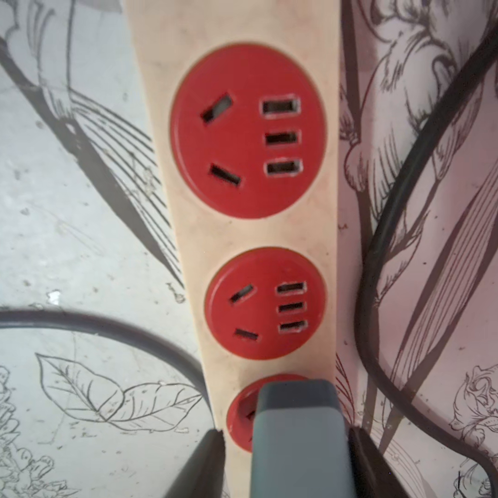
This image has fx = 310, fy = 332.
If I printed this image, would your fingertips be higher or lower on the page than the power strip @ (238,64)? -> lower
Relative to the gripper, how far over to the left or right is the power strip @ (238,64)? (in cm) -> 1.1 cm left
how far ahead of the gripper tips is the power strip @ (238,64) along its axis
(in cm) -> 1.6 cm
